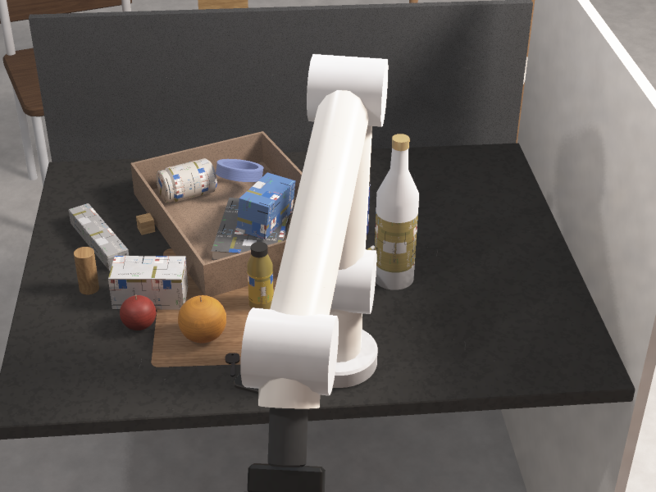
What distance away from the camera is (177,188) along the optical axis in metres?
2.19

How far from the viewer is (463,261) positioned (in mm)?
2081

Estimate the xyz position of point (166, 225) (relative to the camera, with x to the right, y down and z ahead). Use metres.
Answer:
(-0.315, -0.039, 2.101)

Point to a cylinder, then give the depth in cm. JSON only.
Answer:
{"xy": [86, 271], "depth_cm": 195.6}

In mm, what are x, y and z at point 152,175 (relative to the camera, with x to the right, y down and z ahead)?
(-367, -149, 2260)

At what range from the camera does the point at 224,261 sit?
1.96m

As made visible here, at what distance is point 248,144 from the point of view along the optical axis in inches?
91.85

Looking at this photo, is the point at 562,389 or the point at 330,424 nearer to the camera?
the point at 562,389

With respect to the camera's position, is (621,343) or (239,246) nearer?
(621,343)

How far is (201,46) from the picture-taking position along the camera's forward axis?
234.4cm

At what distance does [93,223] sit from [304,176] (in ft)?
2.45

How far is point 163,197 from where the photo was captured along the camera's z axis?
2.22m

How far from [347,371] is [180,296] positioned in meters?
0.36

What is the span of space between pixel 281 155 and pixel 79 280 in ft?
1.72

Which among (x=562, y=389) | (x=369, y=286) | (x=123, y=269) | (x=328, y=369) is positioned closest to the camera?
(x=328, y=369)

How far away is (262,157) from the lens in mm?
2369

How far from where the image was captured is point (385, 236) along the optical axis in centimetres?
194.3

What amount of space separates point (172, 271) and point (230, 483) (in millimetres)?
807

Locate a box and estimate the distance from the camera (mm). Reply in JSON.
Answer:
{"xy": [149, 280], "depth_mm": 1914}
